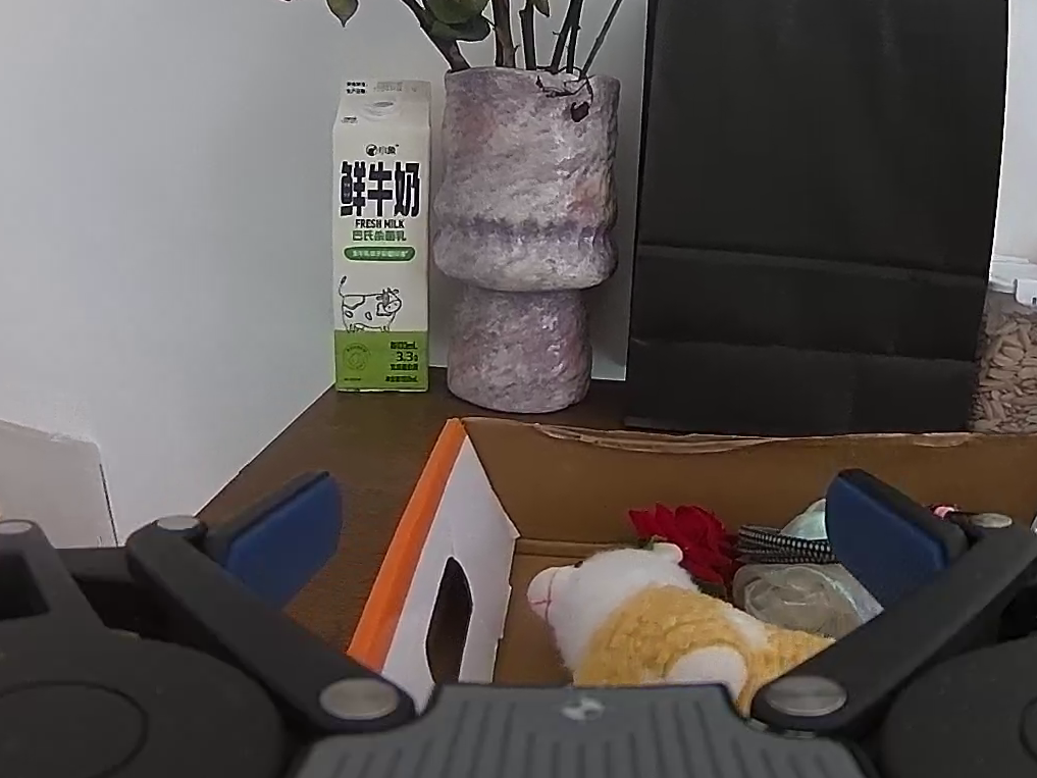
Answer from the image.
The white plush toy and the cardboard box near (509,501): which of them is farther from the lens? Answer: the cardboard box
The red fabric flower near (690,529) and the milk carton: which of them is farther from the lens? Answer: the milk carton
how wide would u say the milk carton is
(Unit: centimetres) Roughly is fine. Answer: about 7 cm
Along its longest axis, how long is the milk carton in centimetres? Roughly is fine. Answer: about 24 cm
